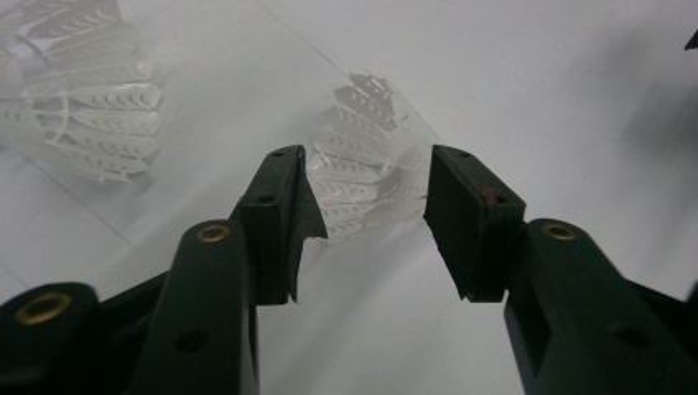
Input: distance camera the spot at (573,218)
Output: 243 millimeters
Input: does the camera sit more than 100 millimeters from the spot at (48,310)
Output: no
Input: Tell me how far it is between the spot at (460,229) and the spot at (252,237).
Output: 54 millimeters
